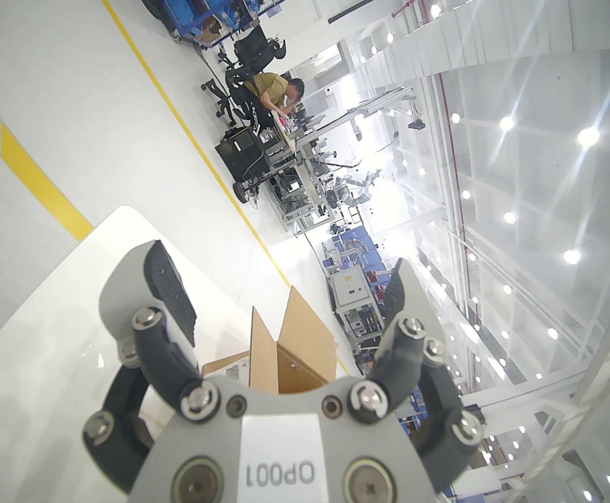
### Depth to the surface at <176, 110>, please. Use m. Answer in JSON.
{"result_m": 1.999}

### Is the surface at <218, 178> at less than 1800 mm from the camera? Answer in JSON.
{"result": false}

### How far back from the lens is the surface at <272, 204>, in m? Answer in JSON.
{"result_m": 3.847}

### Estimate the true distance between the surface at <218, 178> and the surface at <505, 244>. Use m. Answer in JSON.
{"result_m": 5.203}

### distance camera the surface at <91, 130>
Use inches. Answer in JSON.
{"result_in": 43.6}

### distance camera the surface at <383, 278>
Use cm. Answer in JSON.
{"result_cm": 535.1}

